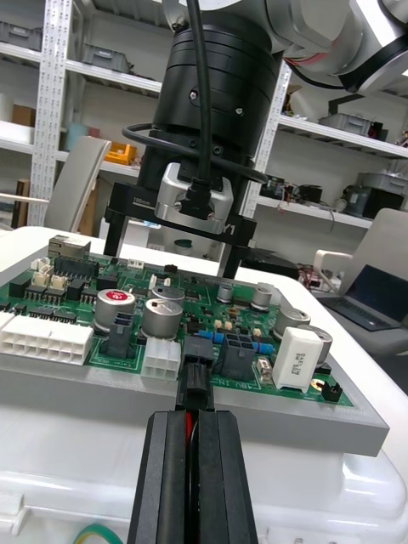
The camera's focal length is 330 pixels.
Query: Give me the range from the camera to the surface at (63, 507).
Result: 14 centimetres.
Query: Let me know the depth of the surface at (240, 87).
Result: It's roughly 23 centimetres from the lens.
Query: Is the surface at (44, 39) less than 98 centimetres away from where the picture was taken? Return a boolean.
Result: False
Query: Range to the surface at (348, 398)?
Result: Roughly 14 centimetres from the viewpoint.
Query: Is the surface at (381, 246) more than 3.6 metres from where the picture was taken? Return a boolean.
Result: False
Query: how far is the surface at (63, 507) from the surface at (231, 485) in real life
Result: My estimate is 9 centimetres.
